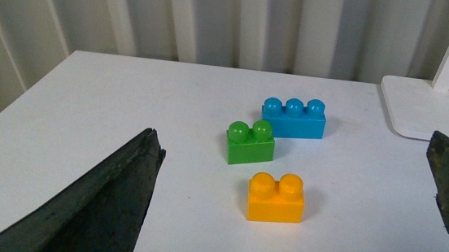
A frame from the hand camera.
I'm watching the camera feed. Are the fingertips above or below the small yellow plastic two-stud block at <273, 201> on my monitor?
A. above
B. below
A
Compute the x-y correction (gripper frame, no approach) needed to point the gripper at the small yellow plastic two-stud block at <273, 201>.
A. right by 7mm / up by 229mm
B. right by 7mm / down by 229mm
B
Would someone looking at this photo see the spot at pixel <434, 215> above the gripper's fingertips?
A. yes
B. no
B
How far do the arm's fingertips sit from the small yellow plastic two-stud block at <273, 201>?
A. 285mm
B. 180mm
A
